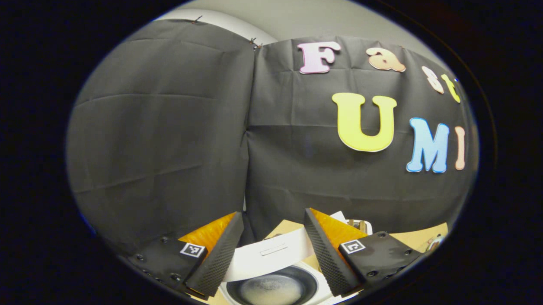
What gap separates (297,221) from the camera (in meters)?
0.782

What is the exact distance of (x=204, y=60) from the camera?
57.6 centimetres

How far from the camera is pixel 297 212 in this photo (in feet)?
2.552

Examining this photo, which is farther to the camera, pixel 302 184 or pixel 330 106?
pixel 302 184

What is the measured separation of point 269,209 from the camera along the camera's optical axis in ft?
2.849

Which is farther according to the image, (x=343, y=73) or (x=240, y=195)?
(x=240, y=195)

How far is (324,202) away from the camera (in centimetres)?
69.6

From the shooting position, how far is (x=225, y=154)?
79.8cm

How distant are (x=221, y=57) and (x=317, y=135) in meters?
0.845

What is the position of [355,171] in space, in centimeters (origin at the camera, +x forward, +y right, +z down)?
(60.8, 43.0, 10.7)

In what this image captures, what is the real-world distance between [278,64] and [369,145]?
2.818 ft

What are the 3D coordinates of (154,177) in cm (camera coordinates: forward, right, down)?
(45.9, -53.8, 12.7)

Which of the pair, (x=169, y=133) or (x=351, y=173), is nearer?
(x=169, y=133)

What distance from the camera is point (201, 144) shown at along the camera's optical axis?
67.2 cm

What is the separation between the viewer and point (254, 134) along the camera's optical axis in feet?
2.995

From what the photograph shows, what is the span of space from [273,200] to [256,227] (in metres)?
0.362

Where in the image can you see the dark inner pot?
[273, 289]

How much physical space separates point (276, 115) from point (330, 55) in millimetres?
615
